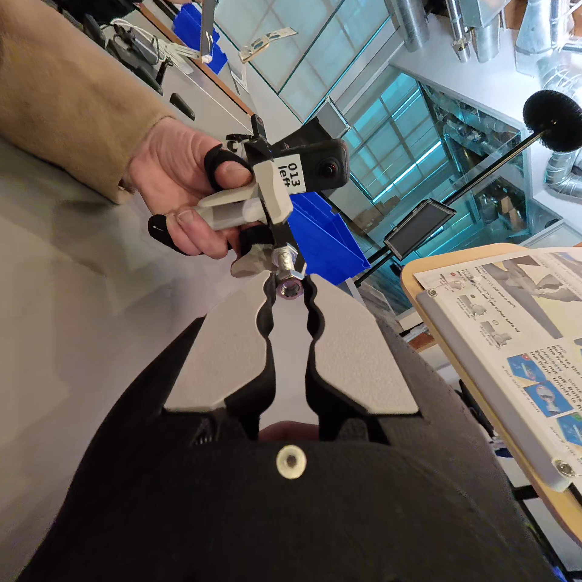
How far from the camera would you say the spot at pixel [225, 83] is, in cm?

Maybe 152.2 centimetres.

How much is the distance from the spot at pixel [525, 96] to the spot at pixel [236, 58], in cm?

approx 377.1 centimetres

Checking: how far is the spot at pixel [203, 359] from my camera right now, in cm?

7.7 centimetres from the camera.

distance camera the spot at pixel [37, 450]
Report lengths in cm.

12.9 centimetres or so.

